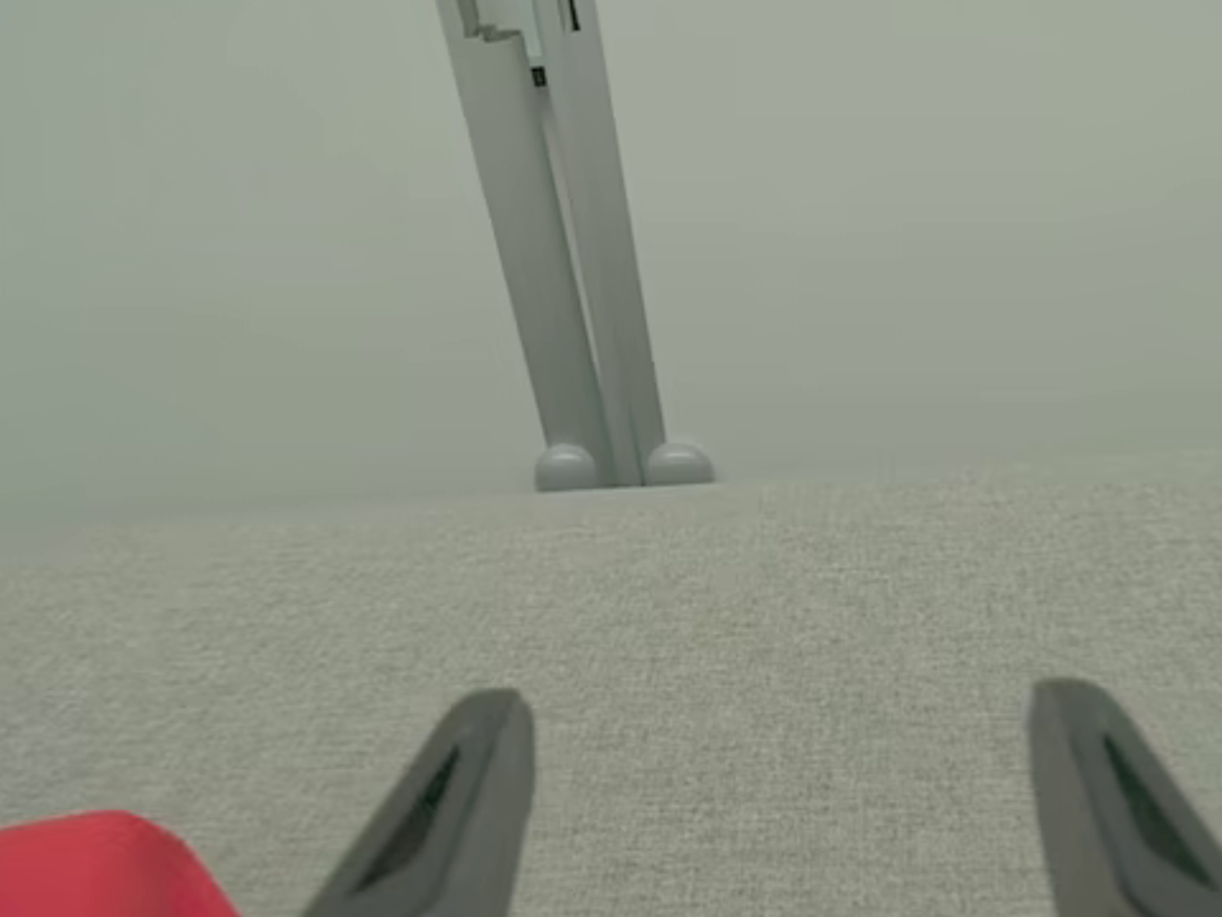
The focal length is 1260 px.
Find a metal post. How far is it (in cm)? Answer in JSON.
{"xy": [510, 90], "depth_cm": 63.5}
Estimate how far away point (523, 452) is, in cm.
75.4
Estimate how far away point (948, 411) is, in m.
0.700
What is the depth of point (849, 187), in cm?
63.7
